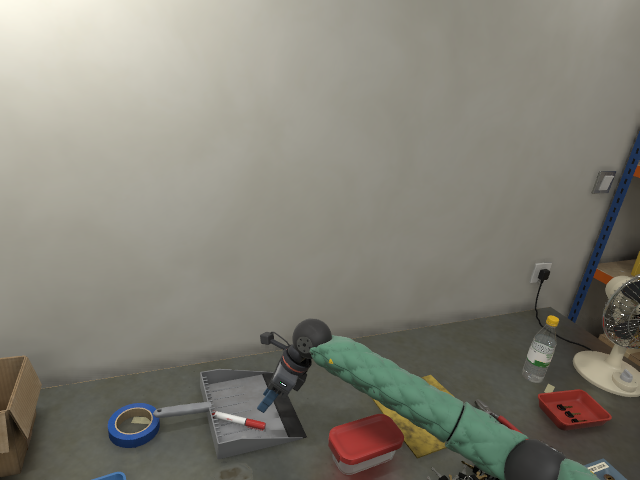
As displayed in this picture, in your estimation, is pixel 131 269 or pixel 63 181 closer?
pixel 63 181

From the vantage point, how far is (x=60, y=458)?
3.249 feet

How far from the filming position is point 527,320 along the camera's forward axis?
1.736 metres

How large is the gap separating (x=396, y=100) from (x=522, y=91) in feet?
1.444

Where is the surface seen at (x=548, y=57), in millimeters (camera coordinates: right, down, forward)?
(686, -548, 1381)

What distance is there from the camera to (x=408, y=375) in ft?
3.089

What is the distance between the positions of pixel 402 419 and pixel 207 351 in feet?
1.914

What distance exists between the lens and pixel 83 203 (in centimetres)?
105.3

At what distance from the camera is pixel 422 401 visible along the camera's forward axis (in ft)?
2.977

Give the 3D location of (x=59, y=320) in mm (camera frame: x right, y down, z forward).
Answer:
(-648, 200, 1144)

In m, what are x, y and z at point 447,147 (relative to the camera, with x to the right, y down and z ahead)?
(0.382, -0.277, 1.377)

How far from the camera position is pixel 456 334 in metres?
1.596

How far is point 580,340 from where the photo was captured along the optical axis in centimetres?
164.8

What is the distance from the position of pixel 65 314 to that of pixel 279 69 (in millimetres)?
800

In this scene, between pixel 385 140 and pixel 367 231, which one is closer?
pixel 385 140

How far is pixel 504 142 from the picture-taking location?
4.766 ft

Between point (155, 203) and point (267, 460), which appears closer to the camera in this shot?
point (267, 460)

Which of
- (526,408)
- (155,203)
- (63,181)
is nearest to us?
(63,181)

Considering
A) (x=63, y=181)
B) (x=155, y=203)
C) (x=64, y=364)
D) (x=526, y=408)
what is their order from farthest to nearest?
(x=526, y=408)
(x=64, y=364)
(x=155, y=203)
(x=63, y=181)

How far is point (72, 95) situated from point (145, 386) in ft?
2.407

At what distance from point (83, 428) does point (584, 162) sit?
5.715 ft

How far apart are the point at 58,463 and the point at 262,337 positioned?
50.0 centimetres

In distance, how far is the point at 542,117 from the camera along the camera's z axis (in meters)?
1.470
